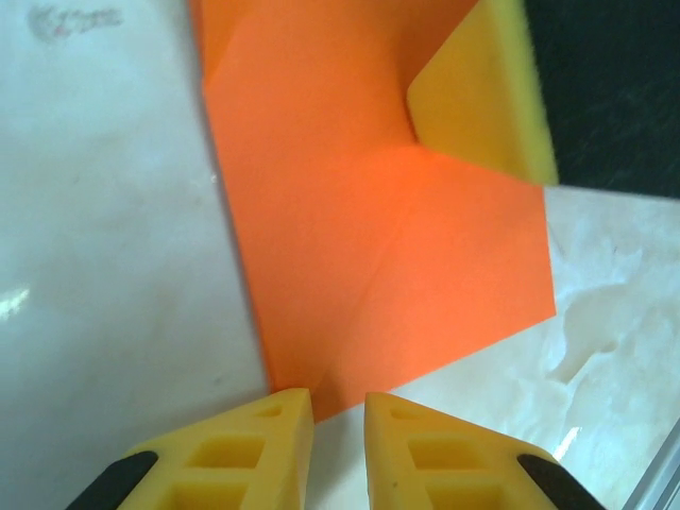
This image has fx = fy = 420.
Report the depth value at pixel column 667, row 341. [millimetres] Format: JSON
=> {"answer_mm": 166}
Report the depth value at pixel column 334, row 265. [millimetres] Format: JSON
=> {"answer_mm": 95}
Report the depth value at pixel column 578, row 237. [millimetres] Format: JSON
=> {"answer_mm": 135}
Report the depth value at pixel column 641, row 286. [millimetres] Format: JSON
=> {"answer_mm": 154}
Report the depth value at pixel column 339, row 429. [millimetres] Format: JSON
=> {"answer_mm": 99}
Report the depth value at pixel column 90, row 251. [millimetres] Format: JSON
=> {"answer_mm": 74}
